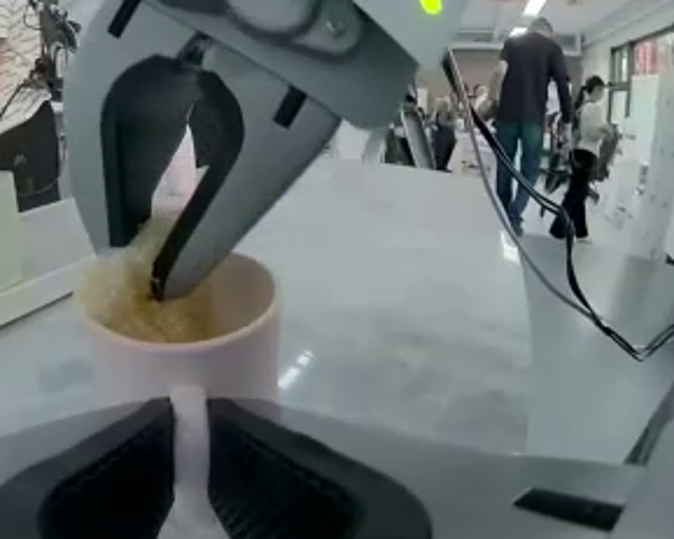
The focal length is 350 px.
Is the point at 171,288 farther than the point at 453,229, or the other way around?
the point at 453,229

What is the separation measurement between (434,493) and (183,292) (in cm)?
14.8

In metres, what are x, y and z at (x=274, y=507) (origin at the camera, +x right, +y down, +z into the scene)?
(-0.009, 0.048, 0.065)

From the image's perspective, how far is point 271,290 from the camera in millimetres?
129

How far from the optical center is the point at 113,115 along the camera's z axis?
10.6 cm

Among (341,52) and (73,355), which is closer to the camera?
(341,52)

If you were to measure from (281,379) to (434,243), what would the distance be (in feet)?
1.002

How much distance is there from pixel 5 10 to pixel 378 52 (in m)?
1.323

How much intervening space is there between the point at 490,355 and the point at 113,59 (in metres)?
0.302

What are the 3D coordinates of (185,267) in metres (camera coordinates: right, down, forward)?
(-0.059, 0.000, 0.131)

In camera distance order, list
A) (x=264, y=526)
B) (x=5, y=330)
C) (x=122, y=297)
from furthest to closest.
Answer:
(x=5, y=330), (x=122, y=297), (x=264, y=526)

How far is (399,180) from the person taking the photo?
0.791m

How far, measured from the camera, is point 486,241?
49.4 centimetres

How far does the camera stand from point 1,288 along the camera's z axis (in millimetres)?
215

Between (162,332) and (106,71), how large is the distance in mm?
109

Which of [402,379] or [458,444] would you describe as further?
[402,379]

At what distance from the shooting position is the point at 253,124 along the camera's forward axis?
0.387ft

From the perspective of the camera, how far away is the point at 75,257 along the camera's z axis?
306mm

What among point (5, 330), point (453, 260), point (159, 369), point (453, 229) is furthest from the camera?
point (453, 229)

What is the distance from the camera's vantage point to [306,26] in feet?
0.332

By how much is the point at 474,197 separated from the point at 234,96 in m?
0.677

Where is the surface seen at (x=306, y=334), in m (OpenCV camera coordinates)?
(-0.021, 0.049, 0.272)

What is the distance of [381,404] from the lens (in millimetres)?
222
